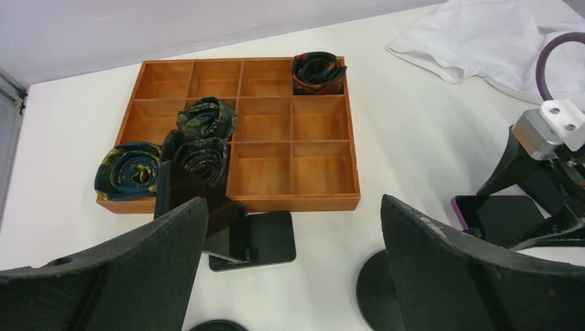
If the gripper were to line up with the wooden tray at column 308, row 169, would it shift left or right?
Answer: right
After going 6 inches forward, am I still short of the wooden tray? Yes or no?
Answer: Yes.
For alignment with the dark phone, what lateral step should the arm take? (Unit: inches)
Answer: 10.7 right
